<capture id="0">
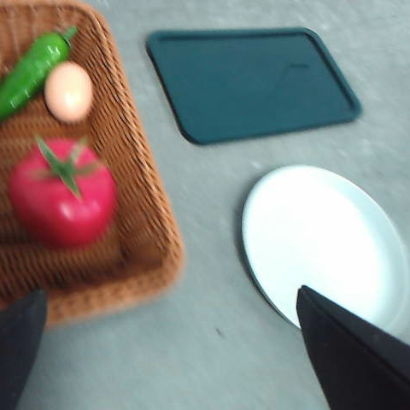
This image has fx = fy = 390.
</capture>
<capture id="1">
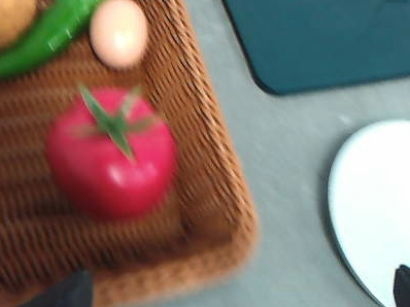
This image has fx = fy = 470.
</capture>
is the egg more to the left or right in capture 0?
left

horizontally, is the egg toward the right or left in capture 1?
left

